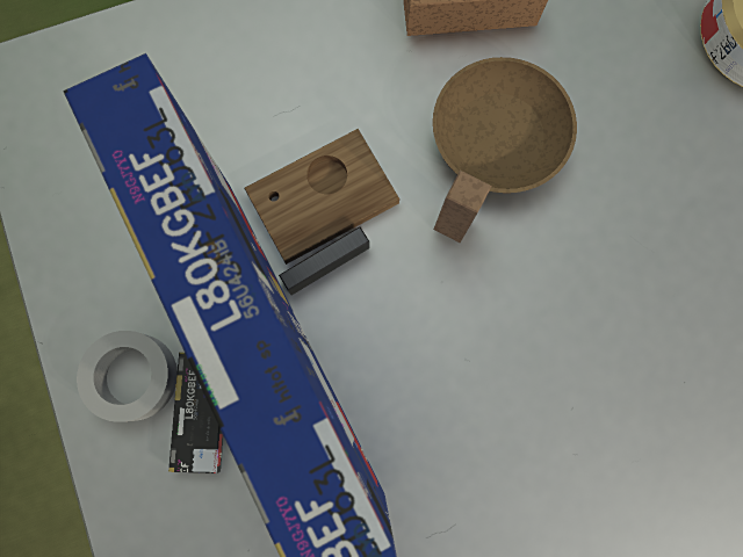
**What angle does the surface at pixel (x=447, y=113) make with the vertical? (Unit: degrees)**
40°

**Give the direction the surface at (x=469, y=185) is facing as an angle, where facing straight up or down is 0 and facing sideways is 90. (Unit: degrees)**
0°

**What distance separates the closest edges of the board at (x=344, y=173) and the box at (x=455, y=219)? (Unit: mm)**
26 mm

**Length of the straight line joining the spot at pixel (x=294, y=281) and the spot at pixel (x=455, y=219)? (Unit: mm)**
98 mm

